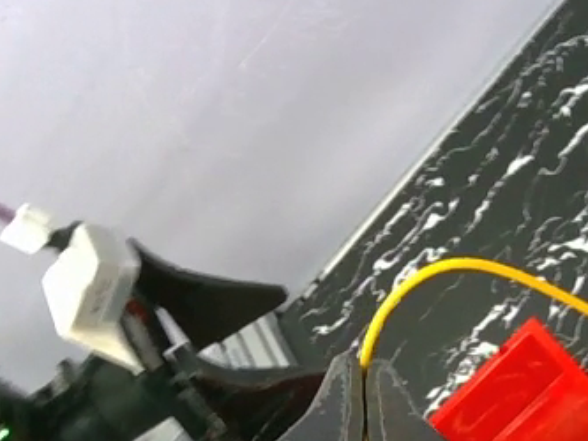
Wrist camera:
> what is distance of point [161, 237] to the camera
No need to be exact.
32 in
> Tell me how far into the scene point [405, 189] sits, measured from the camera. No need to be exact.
31 in
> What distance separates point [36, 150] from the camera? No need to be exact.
28 in
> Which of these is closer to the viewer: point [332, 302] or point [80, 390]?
point [80, 390]
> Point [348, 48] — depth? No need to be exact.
30 in
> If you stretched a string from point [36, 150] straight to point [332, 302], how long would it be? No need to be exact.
14 in
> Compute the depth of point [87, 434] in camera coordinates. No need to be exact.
15 in
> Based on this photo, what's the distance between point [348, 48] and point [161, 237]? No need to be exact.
12 in
